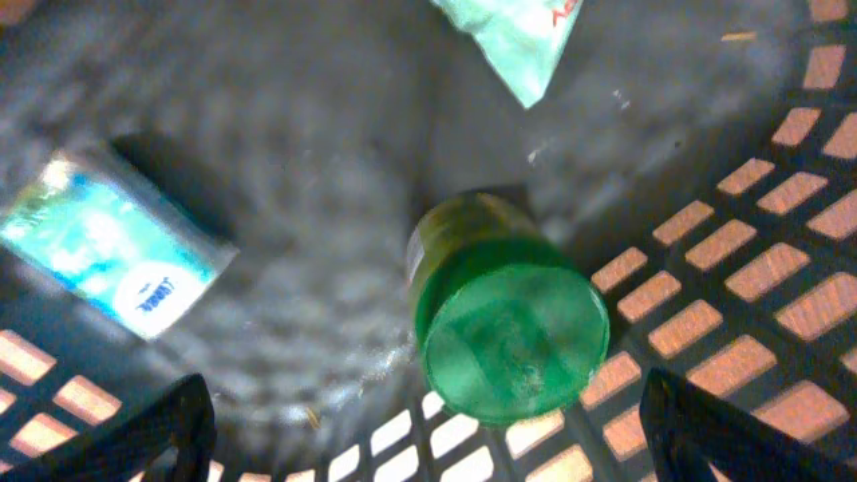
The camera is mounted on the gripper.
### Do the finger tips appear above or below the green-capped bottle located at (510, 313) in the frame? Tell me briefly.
The finger tips appear below the green-capped bottle located at (510, 313) in the frame.

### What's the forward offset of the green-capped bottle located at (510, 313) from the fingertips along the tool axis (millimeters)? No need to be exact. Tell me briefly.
It's 52 millimeters.

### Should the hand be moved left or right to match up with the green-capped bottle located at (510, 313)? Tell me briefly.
I'm going with right.

